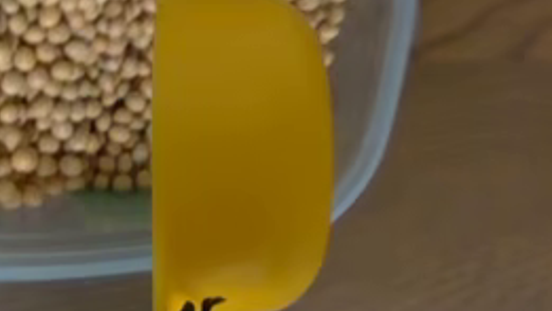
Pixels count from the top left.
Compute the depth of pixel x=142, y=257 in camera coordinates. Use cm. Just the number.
20.3
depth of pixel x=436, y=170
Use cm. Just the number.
36.9
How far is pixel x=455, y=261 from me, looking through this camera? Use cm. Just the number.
40.5
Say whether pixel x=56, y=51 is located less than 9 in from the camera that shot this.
yes
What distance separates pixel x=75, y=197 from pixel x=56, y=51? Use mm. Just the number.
46
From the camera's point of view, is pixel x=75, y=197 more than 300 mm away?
no
